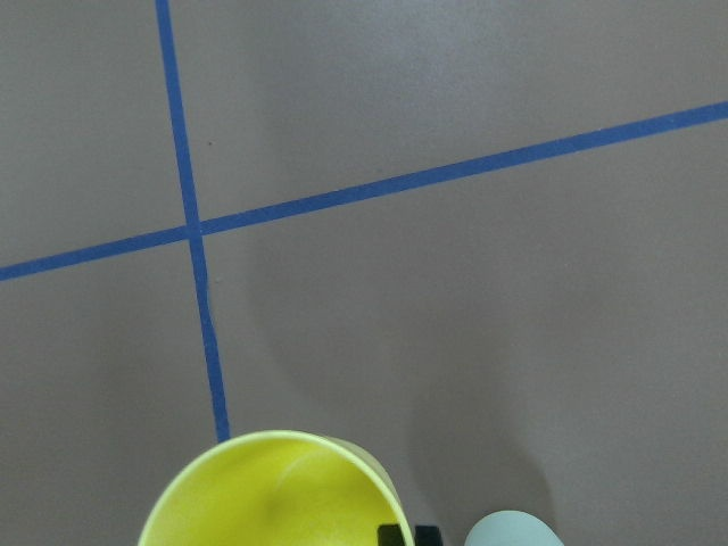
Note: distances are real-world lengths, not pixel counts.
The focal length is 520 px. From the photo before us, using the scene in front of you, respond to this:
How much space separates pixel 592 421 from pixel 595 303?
0.071m

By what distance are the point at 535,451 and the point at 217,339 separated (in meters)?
0.216

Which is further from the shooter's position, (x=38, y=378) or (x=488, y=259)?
(x=38, y=378)

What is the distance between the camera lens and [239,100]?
36.4 centimetres

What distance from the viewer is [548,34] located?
1.097 feet

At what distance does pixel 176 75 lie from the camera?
1.222 feet

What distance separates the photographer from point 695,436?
306 millimetres

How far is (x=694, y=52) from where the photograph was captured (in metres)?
0.320

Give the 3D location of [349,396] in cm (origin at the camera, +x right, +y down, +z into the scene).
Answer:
(-0.9, 8.1, 33.9)

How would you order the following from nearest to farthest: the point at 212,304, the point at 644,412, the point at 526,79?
the point at 644,412
the point at 526,79
the point at 212,304

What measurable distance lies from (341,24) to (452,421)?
272 millimetres

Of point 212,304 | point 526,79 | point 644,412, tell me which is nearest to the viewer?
point 644,412

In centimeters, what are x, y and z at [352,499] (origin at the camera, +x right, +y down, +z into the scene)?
(-0.5, 9.6, 22.0)

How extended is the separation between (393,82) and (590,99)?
0.412ft

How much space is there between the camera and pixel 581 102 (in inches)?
12.93

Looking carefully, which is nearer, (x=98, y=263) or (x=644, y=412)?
(x=644, y=412)

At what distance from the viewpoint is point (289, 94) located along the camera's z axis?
35.9cm

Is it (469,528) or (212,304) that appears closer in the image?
(469,528)

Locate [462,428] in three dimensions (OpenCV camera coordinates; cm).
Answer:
(6.1, 9.8, 32.7)

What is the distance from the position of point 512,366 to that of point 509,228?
8.7 centimetres

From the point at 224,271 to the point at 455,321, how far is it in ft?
0.519

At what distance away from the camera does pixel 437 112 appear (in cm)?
34.2

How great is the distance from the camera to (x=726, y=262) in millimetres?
310
